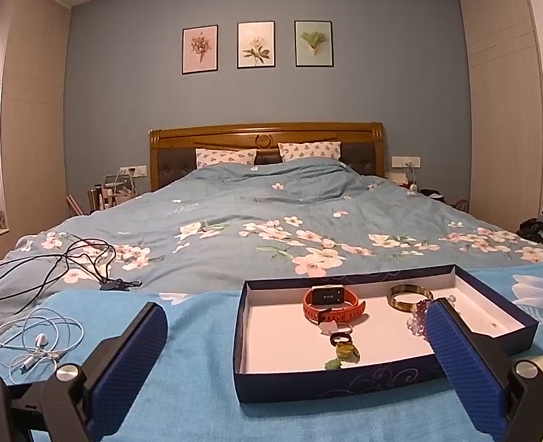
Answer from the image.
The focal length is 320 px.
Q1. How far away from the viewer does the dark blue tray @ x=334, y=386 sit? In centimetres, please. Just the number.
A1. 22.9

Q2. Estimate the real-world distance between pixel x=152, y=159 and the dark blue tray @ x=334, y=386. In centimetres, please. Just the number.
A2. 244.4

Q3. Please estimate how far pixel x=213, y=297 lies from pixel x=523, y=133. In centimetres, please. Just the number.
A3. 228.5

